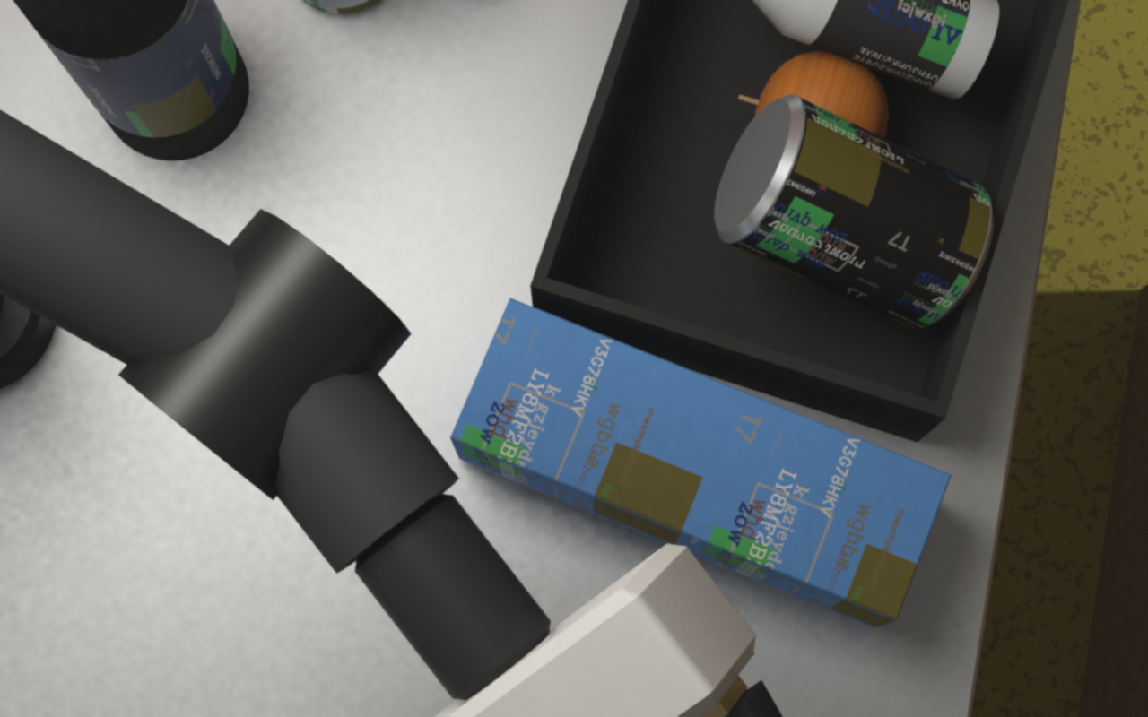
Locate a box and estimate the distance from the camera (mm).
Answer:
[700, 465], 883 mm

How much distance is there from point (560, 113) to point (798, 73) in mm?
131

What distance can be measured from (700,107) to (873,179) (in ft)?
0.498

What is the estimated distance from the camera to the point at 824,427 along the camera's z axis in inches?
34.89

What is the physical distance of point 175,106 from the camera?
35.83 inches

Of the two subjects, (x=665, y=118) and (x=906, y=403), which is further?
(x=665, y=118)

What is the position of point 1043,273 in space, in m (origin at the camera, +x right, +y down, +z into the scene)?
(0.470, -0.085, 1.935)

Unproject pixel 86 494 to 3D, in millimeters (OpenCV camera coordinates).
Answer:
(-240, 67, 951)

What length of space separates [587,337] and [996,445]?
218 mm

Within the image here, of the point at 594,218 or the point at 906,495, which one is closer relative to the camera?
the point at 906,495

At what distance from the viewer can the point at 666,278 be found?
0.968m

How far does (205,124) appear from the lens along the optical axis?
3.118 ft

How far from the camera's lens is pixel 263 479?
0.604 meters

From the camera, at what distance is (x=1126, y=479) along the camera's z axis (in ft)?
6.047

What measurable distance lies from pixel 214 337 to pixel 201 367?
0.010 meters

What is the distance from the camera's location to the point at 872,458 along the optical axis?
0.883 m

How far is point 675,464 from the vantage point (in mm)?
883

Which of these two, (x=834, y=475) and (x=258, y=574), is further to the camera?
(x=258, y=574)
